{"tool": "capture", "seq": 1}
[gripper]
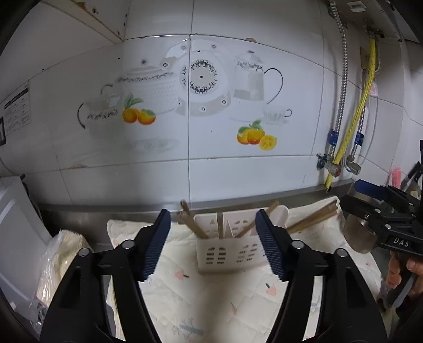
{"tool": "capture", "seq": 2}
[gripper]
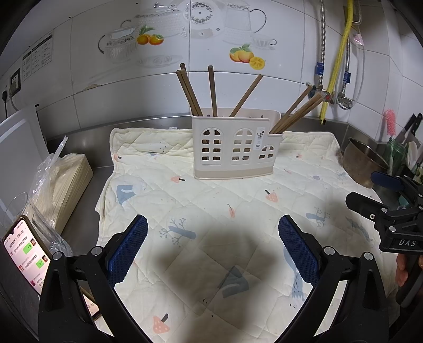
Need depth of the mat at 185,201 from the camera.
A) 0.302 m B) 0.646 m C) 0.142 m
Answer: A
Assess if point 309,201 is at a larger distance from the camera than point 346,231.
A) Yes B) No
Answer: A
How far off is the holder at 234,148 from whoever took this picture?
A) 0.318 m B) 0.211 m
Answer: A
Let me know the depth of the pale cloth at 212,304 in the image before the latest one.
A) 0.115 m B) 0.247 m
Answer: B
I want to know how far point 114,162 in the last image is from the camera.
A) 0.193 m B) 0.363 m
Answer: B
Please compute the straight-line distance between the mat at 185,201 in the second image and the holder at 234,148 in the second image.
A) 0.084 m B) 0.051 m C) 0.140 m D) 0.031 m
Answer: C
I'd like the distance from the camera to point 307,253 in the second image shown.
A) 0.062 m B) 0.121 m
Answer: A
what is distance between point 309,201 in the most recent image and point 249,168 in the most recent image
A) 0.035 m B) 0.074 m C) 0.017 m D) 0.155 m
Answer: D
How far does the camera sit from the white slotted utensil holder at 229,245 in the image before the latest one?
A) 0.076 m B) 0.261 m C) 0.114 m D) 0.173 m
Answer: B
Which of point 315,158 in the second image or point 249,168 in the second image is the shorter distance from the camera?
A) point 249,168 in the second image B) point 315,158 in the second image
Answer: A
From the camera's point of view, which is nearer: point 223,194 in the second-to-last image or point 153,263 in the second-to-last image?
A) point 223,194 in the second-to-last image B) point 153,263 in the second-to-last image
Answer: B
